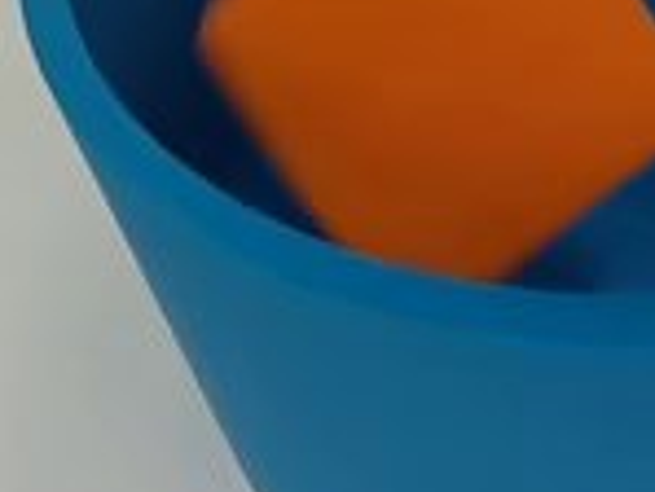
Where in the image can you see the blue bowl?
(459, 459)

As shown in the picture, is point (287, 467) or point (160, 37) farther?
point (160, 37)

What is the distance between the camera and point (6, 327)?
0.27m

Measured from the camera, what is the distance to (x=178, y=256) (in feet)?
0.52

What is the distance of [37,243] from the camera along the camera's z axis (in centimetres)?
28.5

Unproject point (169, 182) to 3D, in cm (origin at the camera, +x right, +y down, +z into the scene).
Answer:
(-1.8, -0.7, 15.2)

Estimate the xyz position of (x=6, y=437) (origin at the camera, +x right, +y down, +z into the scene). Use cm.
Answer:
(-6.2, 3.7, 25.6)

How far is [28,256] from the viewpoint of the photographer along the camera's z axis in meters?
0.28

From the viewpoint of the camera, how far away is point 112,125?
6.21 inches

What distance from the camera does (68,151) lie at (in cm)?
30.0

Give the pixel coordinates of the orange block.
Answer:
(450, 50)

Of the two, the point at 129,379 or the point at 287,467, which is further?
the point at 129,379

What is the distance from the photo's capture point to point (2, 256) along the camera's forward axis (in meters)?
0.28

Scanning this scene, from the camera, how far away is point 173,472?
245mm

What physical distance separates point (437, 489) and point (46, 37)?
0.248ft

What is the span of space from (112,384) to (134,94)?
2.88 inches

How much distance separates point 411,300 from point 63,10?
64 mm

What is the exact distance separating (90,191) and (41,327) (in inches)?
1.41
